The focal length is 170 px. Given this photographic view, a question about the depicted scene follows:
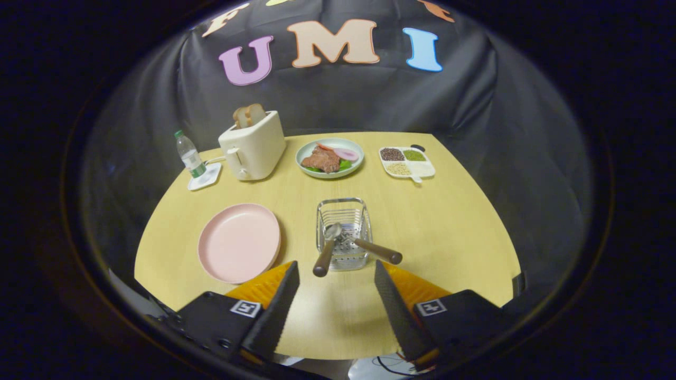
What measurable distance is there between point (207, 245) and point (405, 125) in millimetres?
858

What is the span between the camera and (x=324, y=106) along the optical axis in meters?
0.630

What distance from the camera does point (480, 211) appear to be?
366 millimetres

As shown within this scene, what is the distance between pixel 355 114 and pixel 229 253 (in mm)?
720

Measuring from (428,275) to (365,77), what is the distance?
29.98 inches

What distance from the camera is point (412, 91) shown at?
0.538 m

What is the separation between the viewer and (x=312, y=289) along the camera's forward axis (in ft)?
0.848

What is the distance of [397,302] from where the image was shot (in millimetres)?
77

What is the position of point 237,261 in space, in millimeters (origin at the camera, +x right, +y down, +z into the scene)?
(-215, 153, 289)

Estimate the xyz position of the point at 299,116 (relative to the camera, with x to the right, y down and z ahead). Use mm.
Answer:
(-181, -405, 662)

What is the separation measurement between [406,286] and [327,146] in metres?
0.523

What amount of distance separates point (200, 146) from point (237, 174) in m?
0.615

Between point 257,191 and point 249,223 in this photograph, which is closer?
point 249,223

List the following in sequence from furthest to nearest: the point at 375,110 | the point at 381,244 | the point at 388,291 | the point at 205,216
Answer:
the point at 375,110 > the point at 205,216 > the point at 381,244 > the point at 388,291

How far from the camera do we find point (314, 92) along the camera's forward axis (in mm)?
577

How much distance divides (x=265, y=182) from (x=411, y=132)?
65.4 cm

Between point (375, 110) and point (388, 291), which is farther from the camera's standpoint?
point (375, 110)

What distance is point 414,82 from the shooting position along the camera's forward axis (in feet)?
1.653

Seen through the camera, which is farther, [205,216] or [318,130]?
[318,130]

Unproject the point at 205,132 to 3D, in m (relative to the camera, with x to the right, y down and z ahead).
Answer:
(-0.724, -0.395, 0.641)

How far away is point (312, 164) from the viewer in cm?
46.5

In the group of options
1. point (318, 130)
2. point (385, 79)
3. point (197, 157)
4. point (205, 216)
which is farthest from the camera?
point (318, 130)

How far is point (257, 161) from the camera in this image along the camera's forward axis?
0.419m
